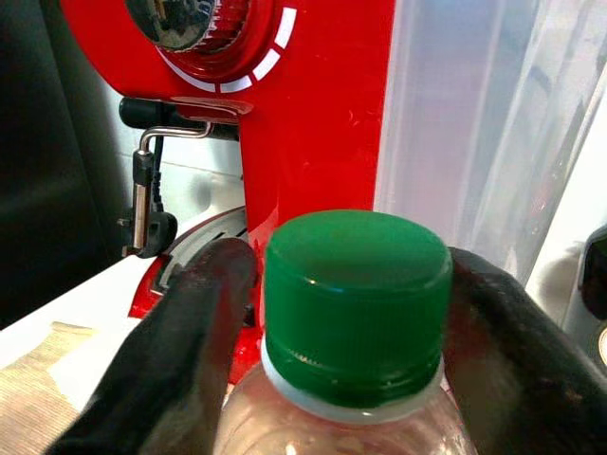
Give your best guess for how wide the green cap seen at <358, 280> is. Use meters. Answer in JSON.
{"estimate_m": 0.032}
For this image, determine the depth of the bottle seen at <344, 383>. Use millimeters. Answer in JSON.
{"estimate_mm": 63}
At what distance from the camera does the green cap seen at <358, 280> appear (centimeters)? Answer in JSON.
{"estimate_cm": 6.1}
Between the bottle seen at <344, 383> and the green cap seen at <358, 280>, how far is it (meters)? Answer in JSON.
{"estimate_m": 0.018}
